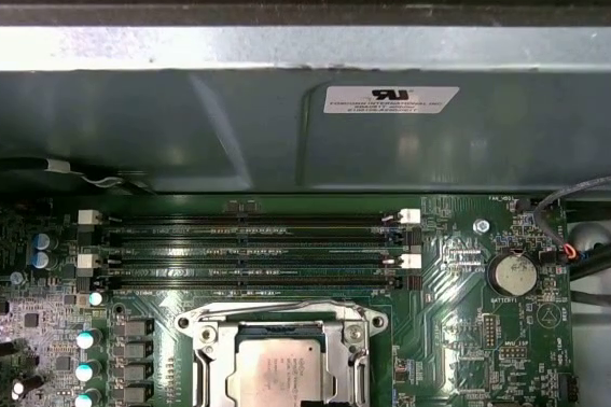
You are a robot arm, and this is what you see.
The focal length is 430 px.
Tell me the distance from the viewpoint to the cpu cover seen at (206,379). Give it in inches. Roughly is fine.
8 inches

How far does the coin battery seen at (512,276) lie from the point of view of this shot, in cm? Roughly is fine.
20 centimeters

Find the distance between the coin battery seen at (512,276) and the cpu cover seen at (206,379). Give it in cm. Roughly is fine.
15 centimeters

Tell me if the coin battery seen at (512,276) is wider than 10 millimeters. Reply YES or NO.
YES

